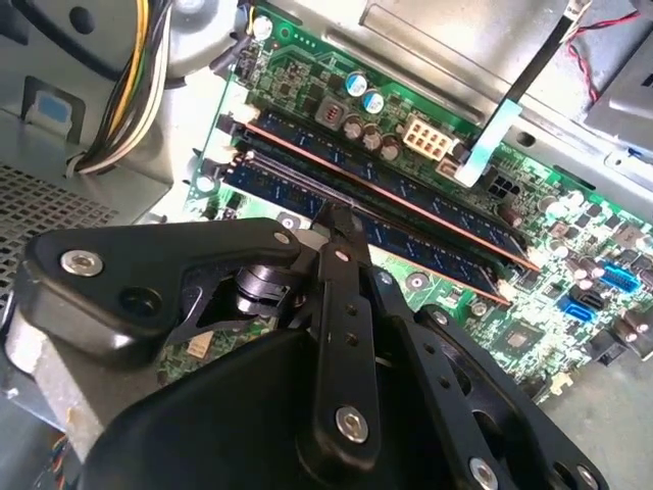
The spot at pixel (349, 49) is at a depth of 7 in.
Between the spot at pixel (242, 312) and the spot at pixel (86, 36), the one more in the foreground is the spot at pixel (242, 312).
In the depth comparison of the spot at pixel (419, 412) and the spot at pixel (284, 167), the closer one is the spot at pixel (419, 412).
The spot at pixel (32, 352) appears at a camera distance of 3 in.
